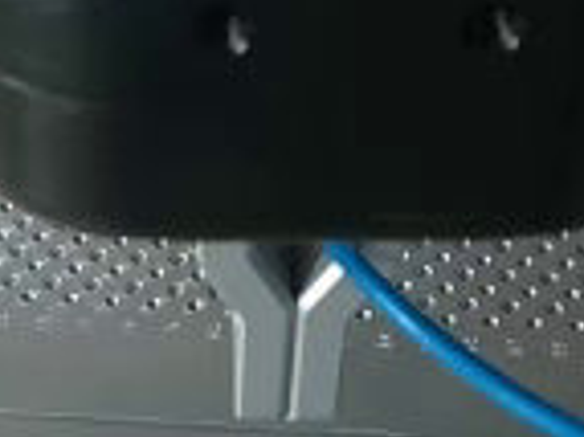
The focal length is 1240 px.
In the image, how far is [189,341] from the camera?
22.41 inches

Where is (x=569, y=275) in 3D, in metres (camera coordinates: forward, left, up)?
(0.617, -0.134, -0.028)

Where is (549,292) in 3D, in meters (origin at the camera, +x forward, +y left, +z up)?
(0.608, -0.123, -0.036)

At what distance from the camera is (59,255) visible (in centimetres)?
60.4

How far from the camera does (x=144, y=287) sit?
1.938ft

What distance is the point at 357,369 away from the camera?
565mm

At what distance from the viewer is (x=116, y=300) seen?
0.58 metres

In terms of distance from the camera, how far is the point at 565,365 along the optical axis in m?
0.57

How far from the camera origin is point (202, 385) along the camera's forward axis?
0.55 meters

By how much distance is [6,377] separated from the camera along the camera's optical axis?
1.789 feet

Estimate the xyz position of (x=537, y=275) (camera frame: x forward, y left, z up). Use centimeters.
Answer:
(61.5, -11.8, -2.8)

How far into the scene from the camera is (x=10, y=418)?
0.53 meters
